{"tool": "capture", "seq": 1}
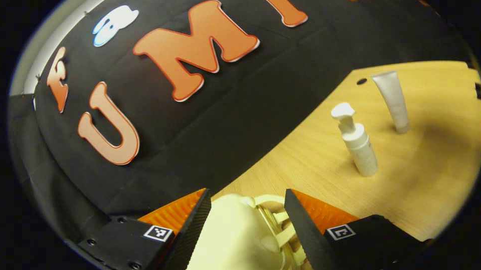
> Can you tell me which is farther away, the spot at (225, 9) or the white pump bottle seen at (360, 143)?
The spot at (225, 9).
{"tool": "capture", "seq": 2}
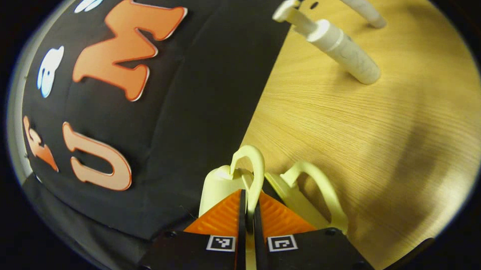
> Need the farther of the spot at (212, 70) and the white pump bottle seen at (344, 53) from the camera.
The spot at (212, 70).
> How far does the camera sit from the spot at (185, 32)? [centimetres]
41.8 centimetres.
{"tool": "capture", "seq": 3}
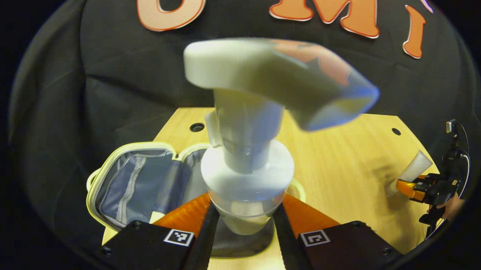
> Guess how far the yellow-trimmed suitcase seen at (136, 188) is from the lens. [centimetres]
33.7 centimetres.
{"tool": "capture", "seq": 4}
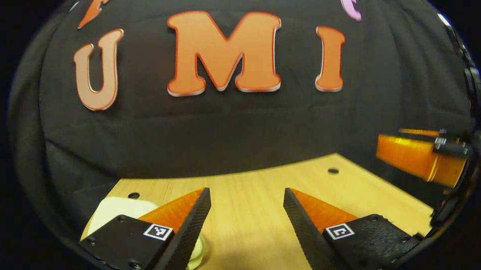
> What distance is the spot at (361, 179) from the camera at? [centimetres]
43.3 centimetres.
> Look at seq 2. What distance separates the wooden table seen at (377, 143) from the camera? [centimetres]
14.6 centimetres.
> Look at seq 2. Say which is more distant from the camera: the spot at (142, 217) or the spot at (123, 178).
The spot at (142, 217).
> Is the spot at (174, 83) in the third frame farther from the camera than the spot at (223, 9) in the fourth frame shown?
Yep.
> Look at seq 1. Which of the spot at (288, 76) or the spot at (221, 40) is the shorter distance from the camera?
The spot at (221, 40).
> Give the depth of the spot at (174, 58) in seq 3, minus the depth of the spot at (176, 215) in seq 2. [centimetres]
-22.4 centimetres.
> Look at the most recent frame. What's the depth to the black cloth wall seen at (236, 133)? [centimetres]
55.0 centimetres.
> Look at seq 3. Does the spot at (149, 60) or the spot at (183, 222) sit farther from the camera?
The spot at (149, 60).
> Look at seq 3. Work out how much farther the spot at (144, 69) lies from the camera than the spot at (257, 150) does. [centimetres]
39.0 centimetres.
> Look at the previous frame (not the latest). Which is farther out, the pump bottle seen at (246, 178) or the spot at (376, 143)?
The spot at (376, 143).
